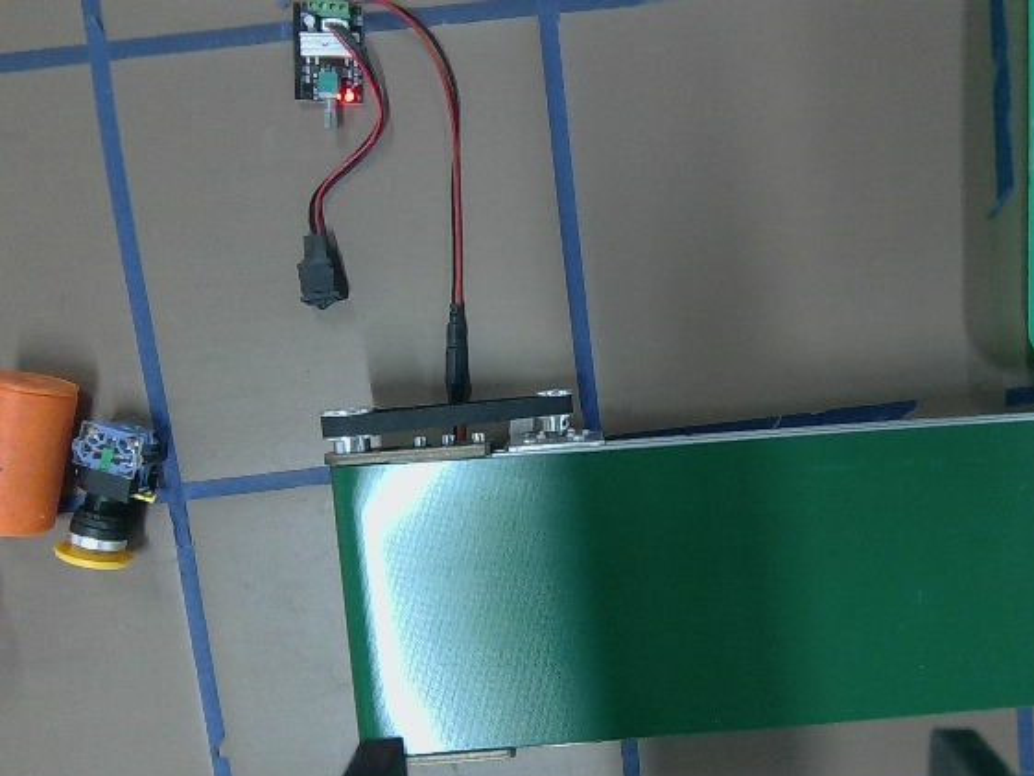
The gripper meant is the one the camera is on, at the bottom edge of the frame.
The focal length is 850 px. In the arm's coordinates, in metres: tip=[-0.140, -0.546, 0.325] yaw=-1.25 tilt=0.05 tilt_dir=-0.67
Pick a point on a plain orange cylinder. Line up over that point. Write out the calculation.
Plain orange cylinder: at (39, 404)
Where the gripper would land: (603, 517)
Offset right in the image ~ -0.290 m
Offset up in the image ~ 0.062 m
Image right, in the arm's axes = (cos(yaw), sin(yaw)) = (cos(-1.25), sin(-1.25)) = (0.315, -0.949)
Image up, in the arm's axes = (-sin(yaw), cos(yaw)) = (0.949, 0.315)
Move = offset right * image right + offset up * image up = -0.290 * (0.315, -0.949) + 0.062 * (0.949, 0.315) = (-0.033, 0.295) m
New position = tip + move = (-0.140, -0.546) + (-0.033, 0.295) = (-0.173, -0.251) m
Distance to move = sqrt((-0.033)**2 + 0.295**2) = 0.297 m
Already lined up (within 0.02 m)? 0.297 >= 0.02, so no
